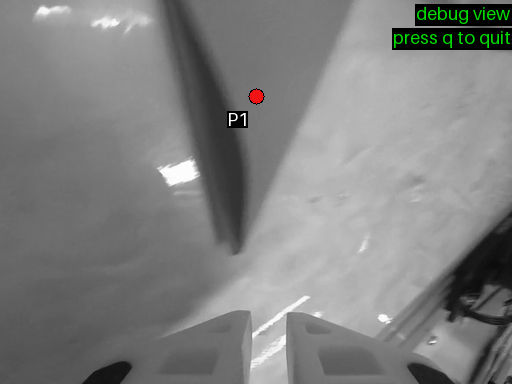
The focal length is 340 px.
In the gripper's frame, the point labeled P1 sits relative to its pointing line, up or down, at 2.3 inches up.
